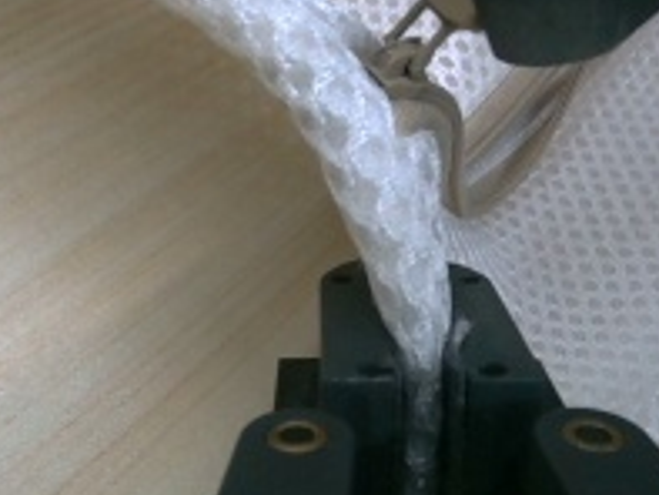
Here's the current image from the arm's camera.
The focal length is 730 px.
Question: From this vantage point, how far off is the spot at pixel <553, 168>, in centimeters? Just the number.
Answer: 15.3

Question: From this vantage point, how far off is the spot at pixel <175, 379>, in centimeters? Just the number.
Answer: 11.8

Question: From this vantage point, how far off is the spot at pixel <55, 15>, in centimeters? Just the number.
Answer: 13.8

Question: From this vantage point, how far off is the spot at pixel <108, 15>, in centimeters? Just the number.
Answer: 14.3

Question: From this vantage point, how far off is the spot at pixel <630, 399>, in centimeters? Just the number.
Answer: 13.6

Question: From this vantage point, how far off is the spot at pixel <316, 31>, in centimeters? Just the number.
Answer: 7.6

